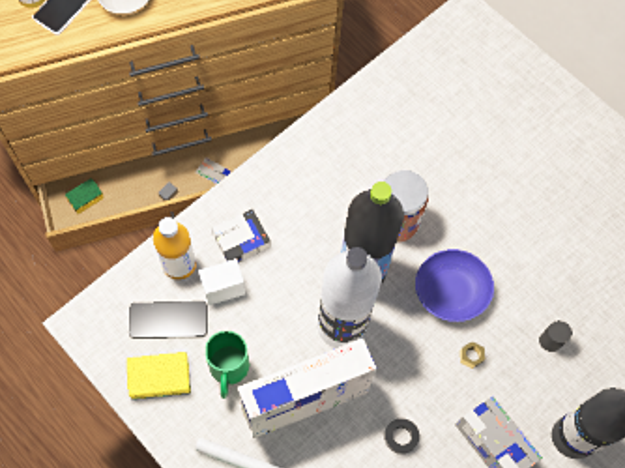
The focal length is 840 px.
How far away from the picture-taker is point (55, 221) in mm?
2280

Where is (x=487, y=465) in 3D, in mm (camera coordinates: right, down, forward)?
(292, 389, 1421)

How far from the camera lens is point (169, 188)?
7.571 ft

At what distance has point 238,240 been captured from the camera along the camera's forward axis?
1.554m

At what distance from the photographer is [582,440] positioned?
4.400ft

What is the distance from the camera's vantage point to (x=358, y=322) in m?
1.382

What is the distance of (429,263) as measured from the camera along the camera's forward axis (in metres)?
1.554

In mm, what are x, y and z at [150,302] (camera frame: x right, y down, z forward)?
(-297, 123, 1519)

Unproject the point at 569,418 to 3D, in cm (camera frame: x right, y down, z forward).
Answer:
(40.7, 29.6, 137.2)

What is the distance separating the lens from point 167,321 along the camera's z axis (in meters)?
1.505

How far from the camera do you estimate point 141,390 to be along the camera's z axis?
56.18 inches

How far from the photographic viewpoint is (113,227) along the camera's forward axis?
222.3cm
